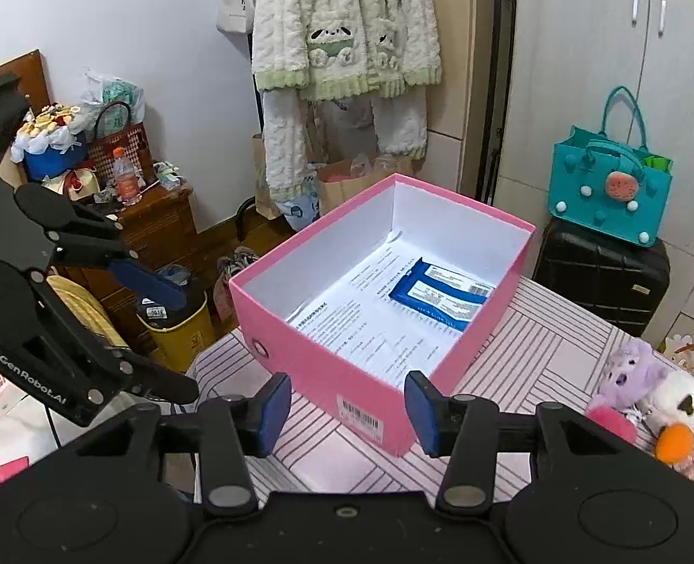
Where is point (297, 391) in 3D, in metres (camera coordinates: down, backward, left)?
(0.112, -0.396, 0.051)

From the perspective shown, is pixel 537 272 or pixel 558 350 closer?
pixel 558 350

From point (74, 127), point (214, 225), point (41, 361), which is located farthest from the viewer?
point (214, 225)

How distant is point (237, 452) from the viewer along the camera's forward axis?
0.070 m

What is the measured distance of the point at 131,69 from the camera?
1.085 meters

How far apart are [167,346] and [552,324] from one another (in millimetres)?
1048

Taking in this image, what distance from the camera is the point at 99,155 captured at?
1037 millimetres

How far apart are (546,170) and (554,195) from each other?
7.50 inches

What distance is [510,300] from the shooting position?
473mm

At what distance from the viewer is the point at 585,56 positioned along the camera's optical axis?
0.755 m

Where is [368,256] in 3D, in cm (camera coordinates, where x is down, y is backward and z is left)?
(-3.6, -55.9, -3.0)

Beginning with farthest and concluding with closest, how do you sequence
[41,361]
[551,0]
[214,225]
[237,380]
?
[214,225], [551,0], [237,380], [41,361]

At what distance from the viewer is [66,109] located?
0.889 meters

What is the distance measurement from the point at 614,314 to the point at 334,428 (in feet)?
2.791

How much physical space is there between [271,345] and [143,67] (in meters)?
1.278

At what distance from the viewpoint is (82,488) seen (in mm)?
50

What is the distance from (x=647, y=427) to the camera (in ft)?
1.093

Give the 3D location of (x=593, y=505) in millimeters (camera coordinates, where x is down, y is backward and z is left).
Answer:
(36, -47, -40)

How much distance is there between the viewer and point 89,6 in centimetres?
84.9

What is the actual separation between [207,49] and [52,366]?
1.500 m

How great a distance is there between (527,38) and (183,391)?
1099 mm

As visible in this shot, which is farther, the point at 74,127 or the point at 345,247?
the point at 74,127

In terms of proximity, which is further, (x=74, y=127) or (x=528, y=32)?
(x=74, y=127)
